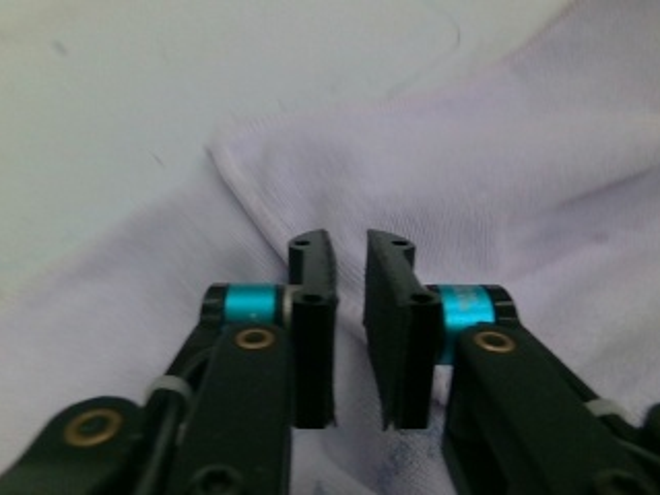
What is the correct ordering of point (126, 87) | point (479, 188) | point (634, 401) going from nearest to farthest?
point (634, 401) < point (479, 188) < point (126, 87)

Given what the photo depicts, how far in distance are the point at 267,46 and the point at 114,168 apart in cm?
10.8

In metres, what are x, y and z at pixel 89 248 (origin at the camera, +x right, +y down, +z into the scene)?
(-0.096, 0.000, 0.172)

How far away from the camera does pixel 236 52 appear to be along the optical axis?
237 millimetres

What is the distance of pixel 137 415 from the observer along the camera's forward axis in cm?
5.6

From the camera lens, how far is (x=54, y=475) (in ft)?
0.15

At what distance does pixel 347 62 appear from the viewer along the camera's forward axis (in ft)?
0.78

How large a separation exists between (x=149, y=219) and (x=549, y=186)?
0.548 ft

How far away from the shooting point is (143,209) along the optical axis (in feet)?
0.60

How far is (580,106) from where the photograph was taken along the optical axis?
0.740 ft

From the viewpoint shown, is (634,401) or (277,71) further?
(277,71)

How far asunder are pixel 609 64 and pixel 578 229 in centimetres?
10.4

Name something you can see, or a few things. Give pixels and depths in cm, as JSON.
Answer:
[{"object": "cloth", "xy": [537, 155], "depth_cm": 20.0}]

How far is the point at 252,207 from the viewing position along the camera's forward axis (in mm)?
183

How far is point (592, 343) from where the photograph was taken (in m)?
0.17

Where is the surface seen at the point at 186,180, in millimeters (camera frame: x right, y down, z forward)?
(-63, -29, 192)

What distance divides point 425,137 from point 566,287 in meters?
0.09

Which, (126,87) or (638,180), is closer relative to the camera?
(638,180)
